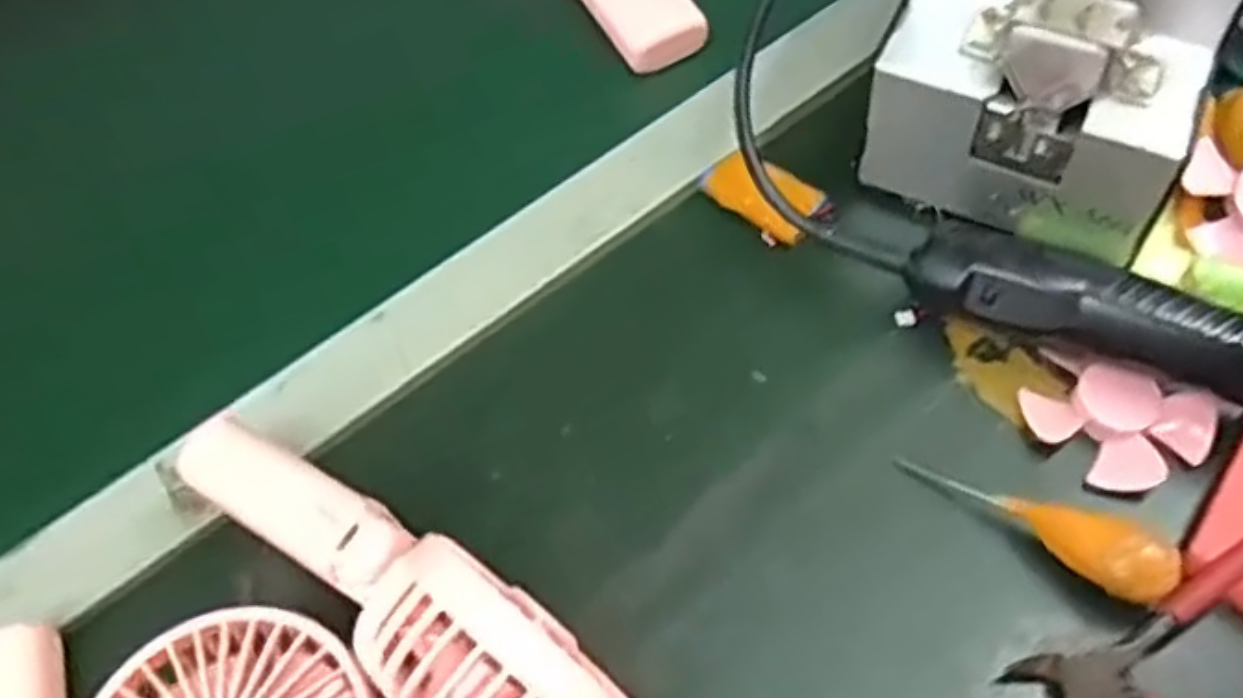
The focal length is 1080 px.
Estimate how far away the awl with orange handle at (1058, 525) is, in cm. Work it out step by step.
Edge pixels: (904, 461), (1143, 605)
Actual span ≈ 10.3 cm
Span in pixels = √((1143 − 904)² + (605 − 461)²) = 279 px
Distance = focal length × actual span ÷ span in pixels = 1080 × 10.3 ÷ 279 = 39.9 cm
